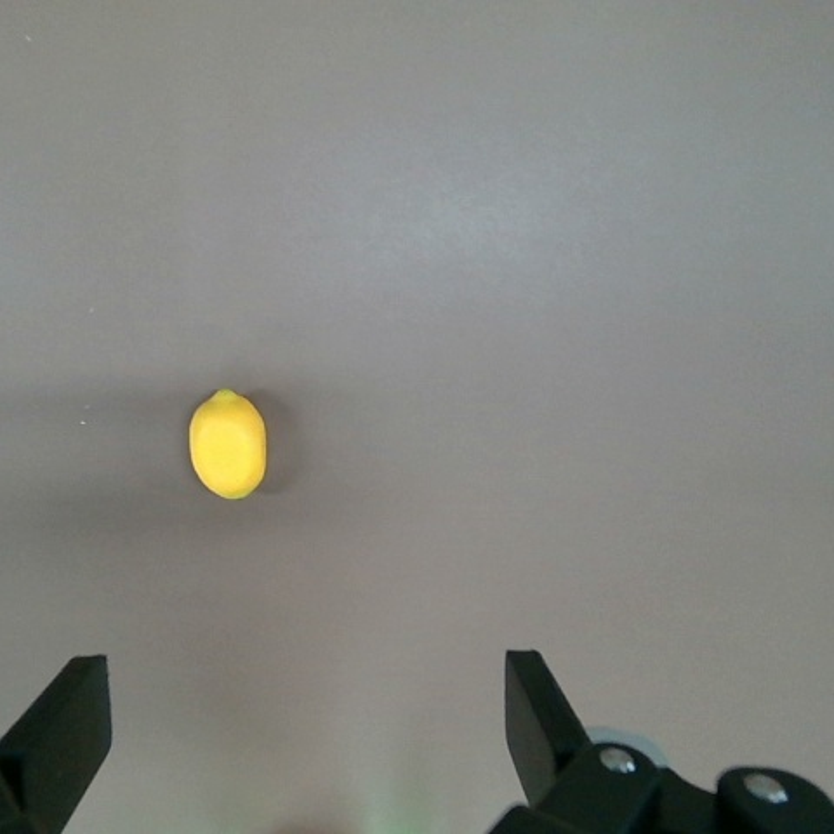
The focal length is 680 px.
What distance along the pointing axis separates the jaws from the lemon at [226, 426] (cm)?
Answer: That'd be 37.0 cm.
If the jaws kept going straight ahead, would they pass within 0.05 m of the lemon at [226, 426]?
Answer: no
